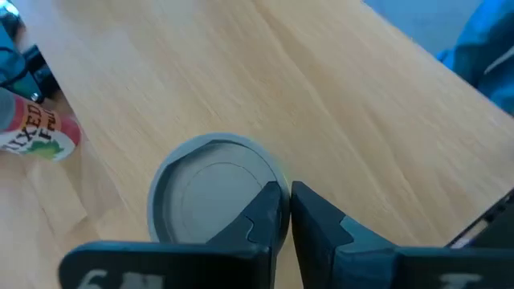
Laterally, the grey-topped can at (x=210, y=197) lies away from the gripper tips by 3.1 centimeters left.
